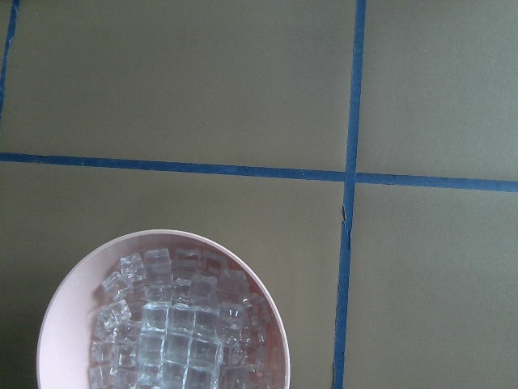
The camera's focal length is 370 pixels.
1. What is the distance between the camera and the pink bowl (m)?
0.32 m.
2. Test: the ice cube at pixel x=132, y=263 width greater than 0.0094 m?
Yes.
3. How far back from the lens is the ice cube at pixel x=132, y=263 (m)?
0.34 m.
